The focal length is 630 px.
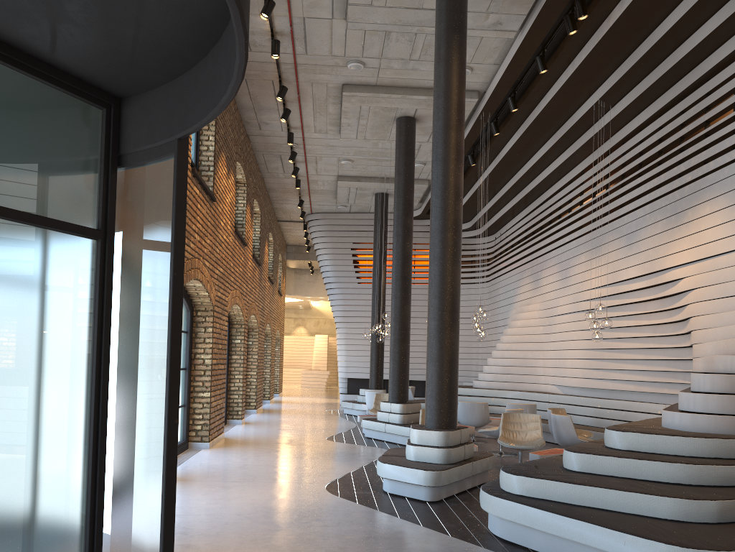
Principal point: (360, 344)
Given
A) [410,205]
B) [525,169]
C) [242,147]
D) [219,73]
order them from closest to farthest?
[219,73]
[410,205]
[242,147]
[525,169]

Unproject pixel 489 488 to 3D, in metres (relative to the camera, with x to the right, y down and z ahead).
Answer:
(1.14, 1.26, 5.57)

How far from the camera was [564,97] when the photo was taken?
10134 millimetres

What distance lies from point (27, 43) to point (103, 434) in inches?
68.8

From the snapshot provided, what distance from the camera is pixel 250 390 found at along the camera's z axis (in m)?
16.6

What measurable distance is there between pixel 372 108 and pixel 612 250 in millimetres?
4876

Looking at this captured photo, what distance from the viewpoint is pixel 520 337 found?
14.4 meters

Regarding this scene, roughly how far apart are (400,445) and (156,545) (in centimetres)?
836

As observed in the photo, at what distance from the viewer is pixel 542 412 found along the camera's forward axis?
12957 millimetres

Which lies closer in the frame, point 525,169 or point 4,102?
point 4,102

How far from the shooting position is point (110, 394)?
3.17 meters

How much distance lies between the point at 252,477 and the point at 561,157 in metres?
8.69

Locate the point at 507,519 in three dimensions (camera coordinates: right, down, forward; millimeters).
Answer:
(1198, 1415, 5132)

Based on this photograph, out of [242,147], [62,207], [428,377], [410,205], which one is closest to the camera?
[62,207]

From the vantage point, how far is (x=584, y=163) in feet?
39.4

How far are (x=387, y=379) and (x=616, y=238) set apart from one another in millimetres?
10586

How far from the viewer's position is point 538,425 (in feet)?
29.9

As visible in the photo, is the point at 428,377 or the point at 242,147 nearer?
the point at 428,377

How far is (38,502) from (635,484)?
13.8 ft

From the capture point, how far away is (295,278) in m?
32.7

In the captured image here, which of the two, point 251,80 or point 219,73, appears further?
point 251,80

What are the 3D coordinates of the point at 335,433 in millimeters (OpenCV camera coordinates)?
(-493, 1773, 12695)

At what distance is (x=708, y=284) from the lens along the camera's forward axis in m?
7.90
